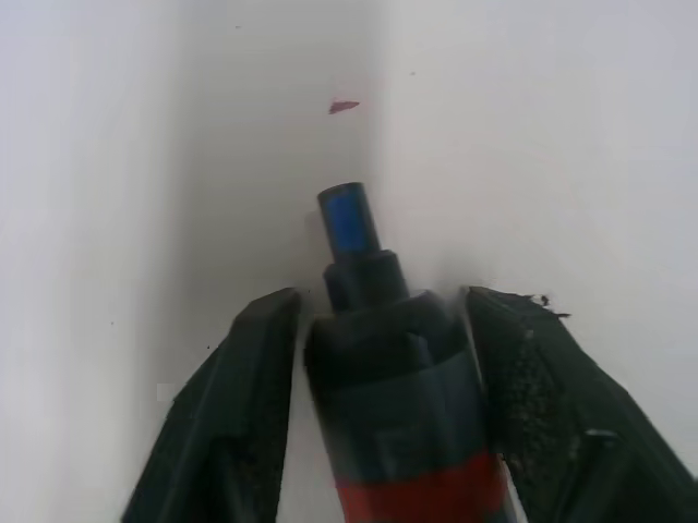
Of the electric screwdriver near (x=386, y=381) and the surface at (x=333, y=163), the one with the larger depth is the surface at (x=333, y=163).
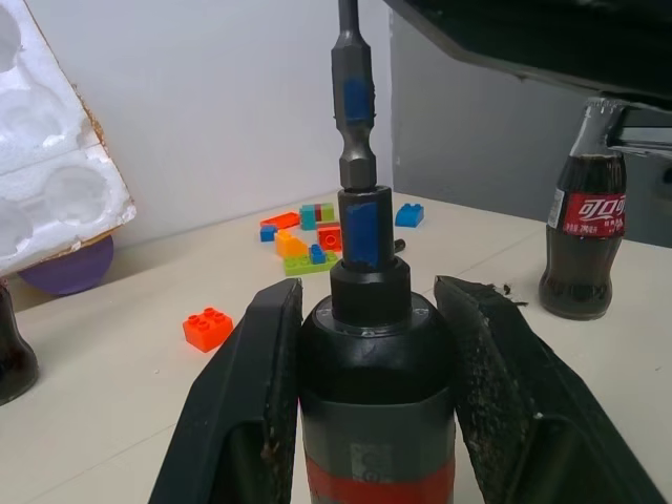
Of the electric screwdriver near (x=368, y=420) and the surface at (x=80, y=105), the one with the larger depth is the surface at (x=80, y=105).
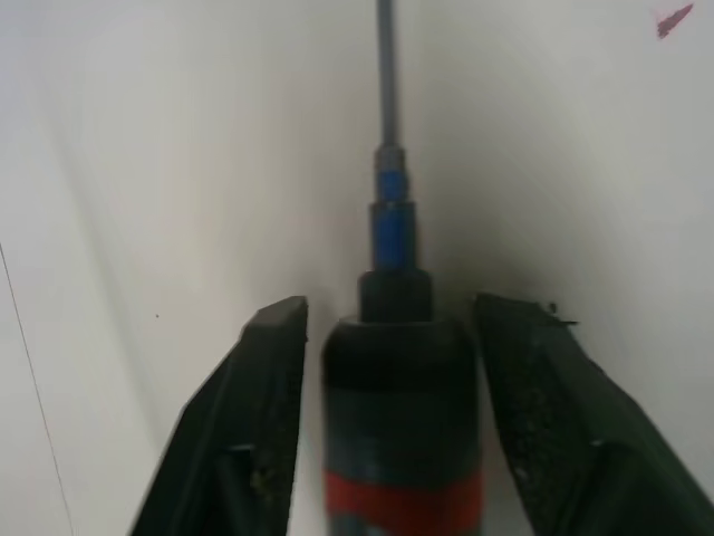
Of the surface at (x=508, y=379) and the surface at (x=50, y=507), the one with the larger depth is the surface at (x=50, y=507).
